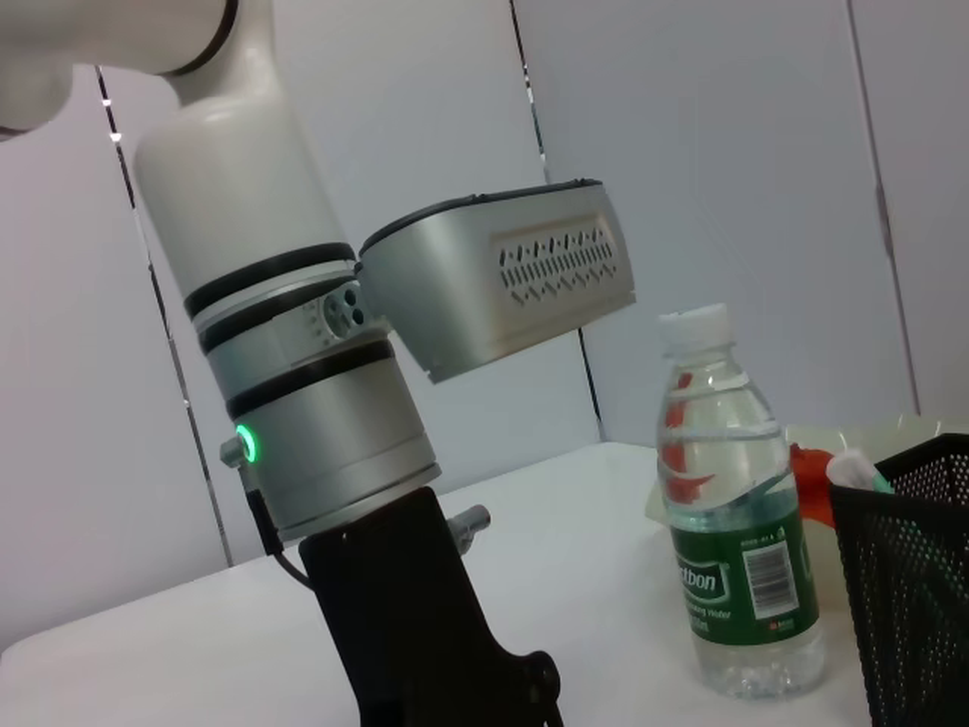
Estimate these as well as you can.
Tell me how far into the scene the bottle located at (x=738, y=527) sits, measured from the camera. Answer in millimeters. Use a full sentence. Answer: Measured from the camera, the bottle located at (x=738, y=527) is 406 mm away.
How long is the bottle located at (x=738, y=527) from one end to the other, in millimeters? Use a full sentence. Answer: The physical length of the bottle located at (x=738, y=527) comes to roughly 178 mm.
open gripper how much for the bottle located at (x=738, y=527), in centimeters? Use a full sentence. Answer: For the bottle located at (x=738, y=527), the width is 6.0 cm.
